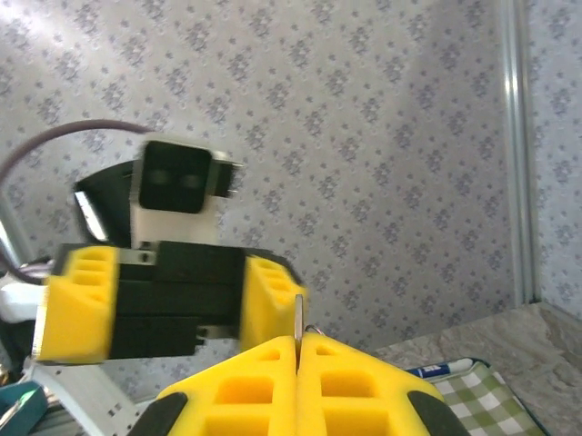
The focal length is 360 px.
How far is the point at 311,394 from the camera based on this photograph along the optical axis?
63mm

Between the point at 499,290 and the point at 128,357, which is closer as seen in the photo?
the point at 128,357

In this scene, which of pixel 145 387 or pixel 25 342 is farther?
pixel 145 387

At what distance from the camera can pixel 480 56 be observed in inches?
27.46

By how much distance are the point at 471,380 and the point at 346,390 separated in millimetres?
656

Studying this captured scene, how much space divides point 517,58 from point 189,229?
2.455ft

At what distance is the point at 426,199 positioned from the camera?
2.477ft

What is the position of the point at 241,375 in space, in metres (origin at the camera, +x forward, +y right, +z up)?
(0.071, -0.010, -0.032)

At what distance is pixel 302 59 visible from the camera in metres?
0.659

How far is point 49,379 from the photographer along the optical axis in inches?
15.89

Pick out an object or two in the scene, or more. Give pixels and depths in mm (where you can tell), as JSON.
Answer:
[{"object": "keyring", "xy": [312, 328]}, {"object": "thin metal blade", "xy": [296, 319]}, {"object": "pen", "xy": [436, 370], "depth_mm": 638}]

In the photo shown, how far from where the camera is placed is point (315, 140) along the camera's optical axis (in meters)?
0.697

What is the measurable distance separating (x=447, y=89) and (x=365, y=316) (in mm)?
512

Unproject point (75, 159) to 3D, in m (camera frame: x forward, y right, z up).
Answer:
(0.652, -0.402, 0.109)

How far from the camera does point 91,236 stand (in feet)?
0.907

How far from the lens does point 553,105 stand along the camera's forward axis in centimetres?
65.1

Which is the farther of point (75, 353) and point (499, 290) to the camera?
point (499, 290)

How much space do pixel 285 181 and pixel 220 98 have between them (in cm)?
19.8
